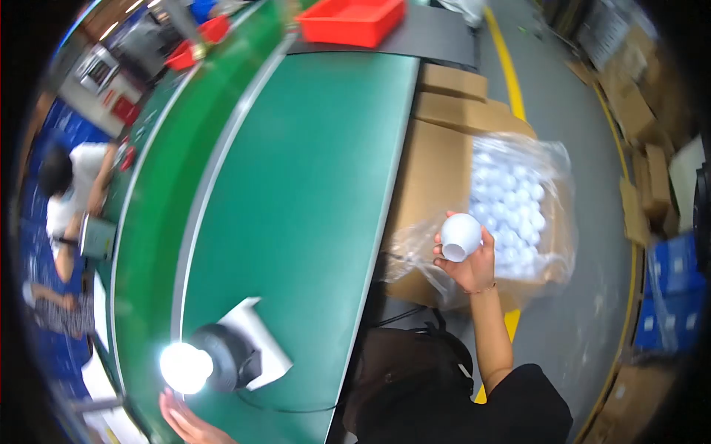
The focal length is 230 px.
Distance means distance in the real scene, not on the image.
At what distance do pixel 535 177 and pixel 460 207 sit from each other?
38.2 centimetres

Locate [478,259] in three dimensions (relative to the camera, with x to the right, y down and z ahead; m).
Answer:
(0.176, 0.059, 0.315)

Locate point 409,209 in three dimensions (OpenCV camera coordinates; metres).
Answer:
(0.130, -0.034, 0.650)

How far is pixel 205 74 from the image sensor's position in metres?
0.570

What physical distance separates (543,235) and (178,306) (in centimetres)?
107.5

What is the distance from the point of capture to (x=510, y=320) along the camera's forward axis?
83.9cm

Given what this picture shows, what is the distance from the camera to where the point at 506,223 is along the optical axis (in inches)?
26.93

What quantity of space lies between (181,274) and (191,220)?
0.116 m

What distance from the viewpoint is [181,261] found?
0.350 metres

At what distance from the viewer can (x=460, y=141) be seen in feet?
2.340

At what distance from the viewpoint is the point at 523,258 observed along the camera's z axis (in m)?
0.628

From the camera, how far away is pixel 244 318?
286mm

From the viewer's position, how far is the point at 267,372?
26.2cm

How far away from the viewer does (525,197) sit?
686mm

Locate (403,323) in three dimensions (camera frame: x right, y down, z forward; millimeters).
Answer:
(159, 410, 845)
